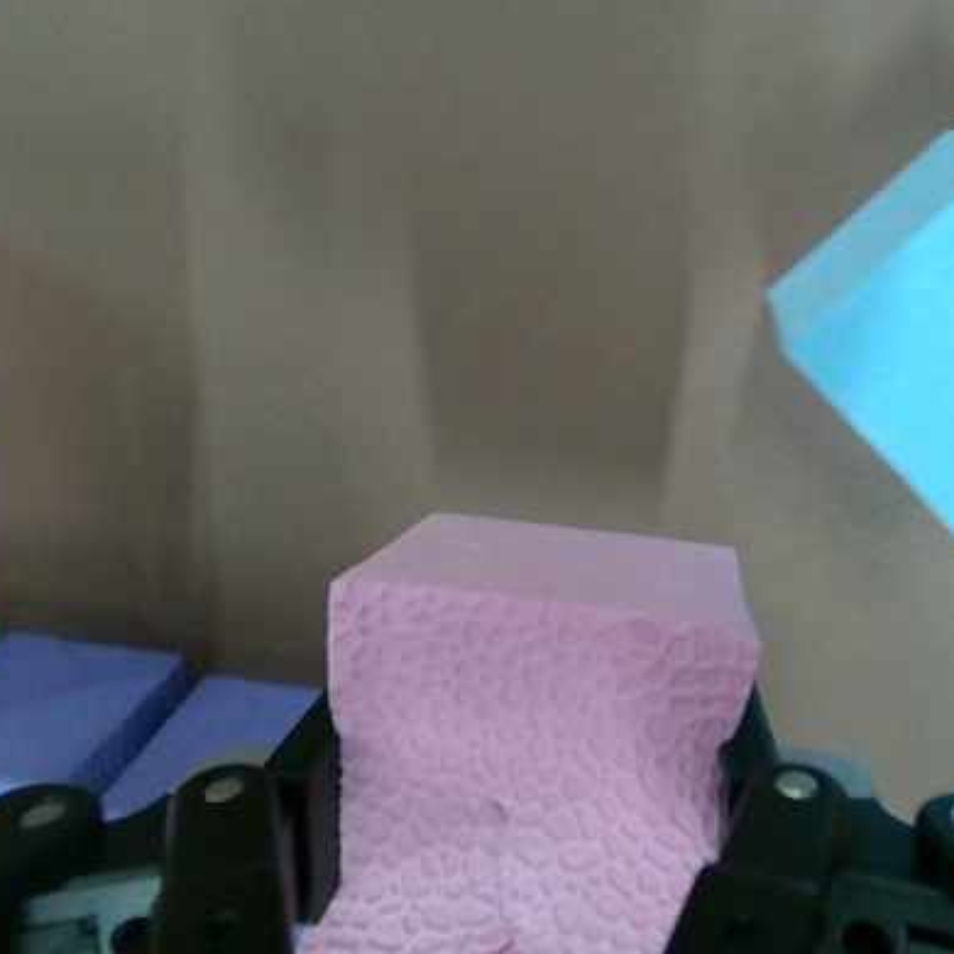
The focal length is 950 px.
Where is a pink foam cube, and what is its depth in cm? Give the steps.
Position in the image: (539, 683)
Edges: (339, 729), (715, 760)
Size in the image = sqrt((715 - 339)^2 + (760 - 729)^2) = 377 px
True size: about 5.0 cm
Depth = focal length * true size / size in the image = 950 * 5.0 / 377 = 12.6 cm
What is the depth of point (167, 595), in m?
0.290
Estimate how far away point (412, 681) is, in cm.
12.6
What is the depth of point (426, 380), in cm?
26.1
